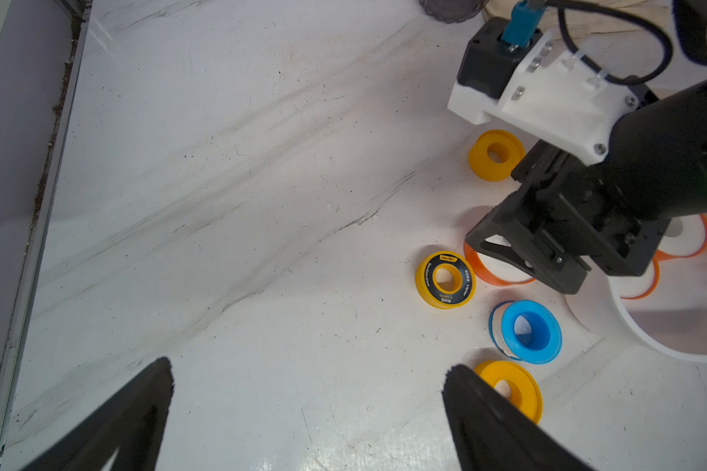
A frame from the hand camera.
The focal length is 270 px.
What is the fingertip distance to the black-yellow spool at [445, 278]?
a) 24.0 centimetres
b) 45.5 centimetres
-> a)
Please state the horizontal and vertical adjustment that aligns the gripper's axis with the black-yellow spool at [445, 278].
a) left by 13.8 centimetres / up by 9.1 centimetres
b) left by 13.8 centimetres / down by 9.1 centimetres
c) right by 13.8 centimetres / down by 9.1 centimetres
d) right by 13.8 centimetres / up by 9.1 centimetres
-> c)
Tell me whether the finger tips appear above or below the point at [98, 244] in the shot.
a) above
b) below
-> b)
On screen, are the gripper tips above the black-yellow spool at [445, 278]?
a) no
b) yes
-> a)
